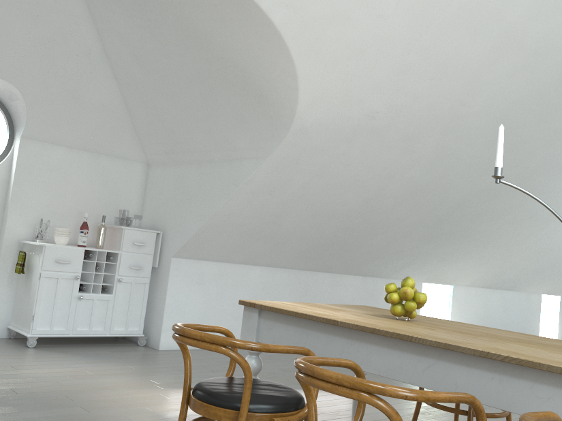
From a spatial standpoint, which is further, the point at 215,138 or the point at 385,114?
the point at 215,138

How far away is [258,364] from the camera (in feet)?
9.93

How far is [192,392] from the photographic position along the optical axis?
2.47m

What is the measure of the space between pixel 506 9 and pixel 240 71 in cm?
209

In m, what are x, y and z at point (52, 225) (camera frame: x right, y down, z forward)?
(-2.23, 0.15, 5.95)

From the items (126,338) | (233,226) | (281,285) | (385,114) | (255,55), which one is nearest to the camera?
(255,55)

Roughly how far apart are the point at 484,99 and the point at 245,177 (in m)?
2.29

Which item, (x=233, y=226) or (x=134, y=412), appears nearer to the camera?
(x=134, y=412)

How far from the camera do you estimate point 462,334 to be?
2.60 metres

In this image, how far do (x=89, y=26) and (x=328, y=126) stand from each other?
7.20 feet

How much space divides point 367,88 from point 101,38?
2.35m

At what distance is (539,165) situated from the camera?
6951 mm

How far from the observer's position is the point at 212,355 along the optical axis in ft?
19.8

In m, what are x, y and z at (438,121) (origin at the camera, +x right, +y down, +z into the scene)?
(1.45, -0.82, 5.52)

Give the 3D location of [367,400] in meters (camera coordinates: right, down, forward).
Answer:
(0.24, 0.52, 1.67)

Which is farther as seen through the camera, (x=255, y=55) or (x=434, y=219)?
(x=434, y=219)

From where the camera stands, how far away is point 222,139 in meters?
5.50

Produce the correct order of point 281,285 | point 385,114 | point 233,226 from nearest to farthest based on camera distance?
point 385,114, point 233,226, point 281,285

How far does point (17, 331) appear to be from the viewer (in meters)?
5.50

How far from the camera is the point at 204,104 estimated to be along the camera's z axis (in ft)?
17.3

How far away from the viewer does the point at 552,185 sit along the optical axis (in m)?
7.55

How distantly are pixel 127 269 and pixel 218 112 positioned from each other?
184cm

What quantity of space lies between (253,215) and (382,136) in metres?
1.45
